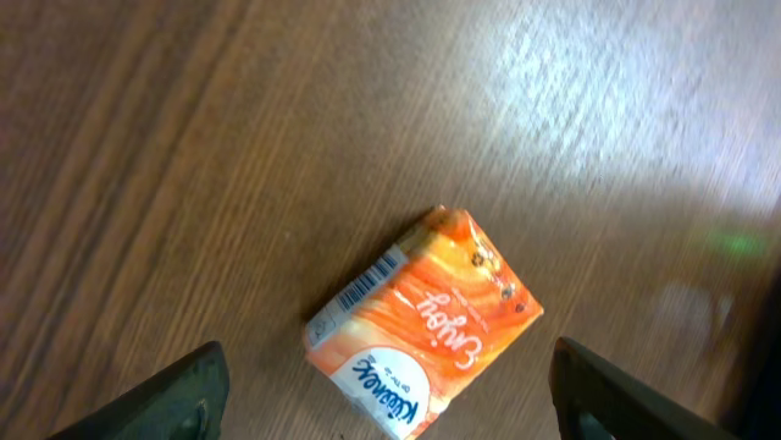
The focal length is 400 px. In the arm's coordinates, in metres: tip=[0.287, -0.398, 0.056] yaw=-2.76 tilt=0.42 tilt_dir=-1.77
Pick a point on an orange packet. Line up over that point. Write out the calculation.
Orange packet: at (410, 331)
Spot straight below the gripper: (361, 310)
Error right in the image ≈ 0.016 m
Error up in the image ≈ -0.008 m
Image right, in the arm's axes = (cos(yaw), sin(yaw)) = (cos(-2.76), sin(-2.76)) = (-0.928, -0.372)
Image up, in the arm's axes = (-sin(yaw), cos(yaw)) = (0.372, -0.928)
Move = error right · image right + error up · image up = 0.016 · (-0.928, -0.372) + (-0.008) · (0.372, -0.928) = (-0.018, 0.001) m
Goal = tip + move = (0.287, -0.398) + (-0.018, 0.001) = (0.269, -0.397) m
Length of the move = √((-0.018)² + 0.001²) = 0.018 m
Lined up already (within 0.02 m)? 0.018 < 0.02, so yes
